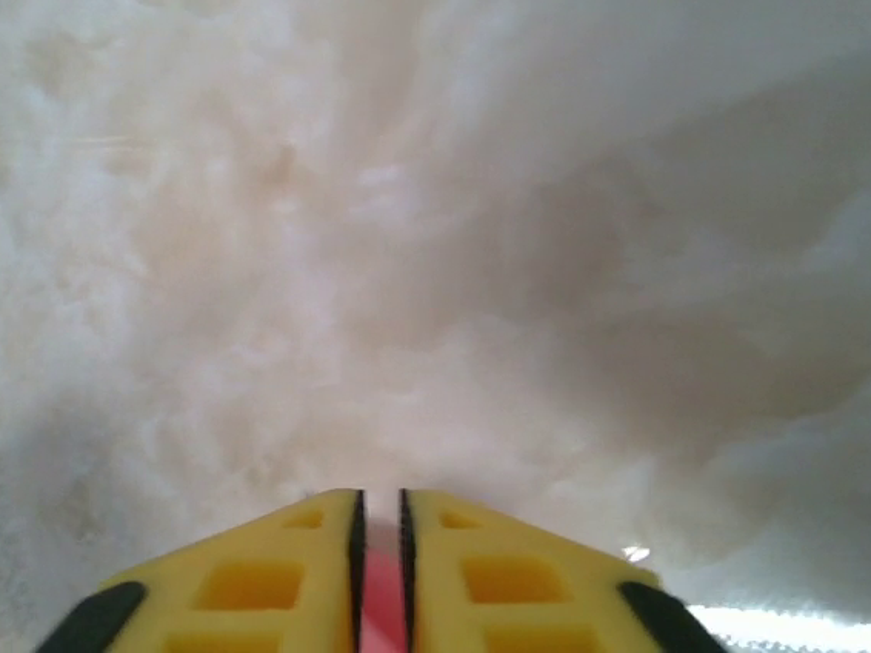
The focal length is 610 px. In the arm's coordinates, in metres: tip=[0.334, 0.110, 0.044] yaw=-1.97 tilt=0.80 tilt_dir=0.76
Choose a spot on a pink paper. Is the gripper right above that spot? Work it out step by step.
Pink paper: pixel (380, 592)
Spot straight below the gripper: (508, 447)
Offset right in the image ≈ -0.035 m
Offset up in the image ≈ -0.048 m
Image right, in the arm's axes = (cos(yaw), sin(yaw)) = (cos(-1.97), sin(-1.97)) = (-0.389, -0.921)
Image up, in the arm's axes = (-sin(yaw), cos(yaw)) = (0.921, -0.389)
Move = offset right × image right + offset up × image up = -0.035 × (-0.389, -0.921) + (-0.048) × (0.921, -0.389) = (-0.031, 0.051) m
Goal = tip + move = (0.334, 0.110) + (-0.031, 0.051) = (0.303, 0.161) m
Length of the move = √((-0.031)² + 0.051²) = 0.060 m
Lined up (within 0.02 m)? 0.060 ≥ 0.02, so no
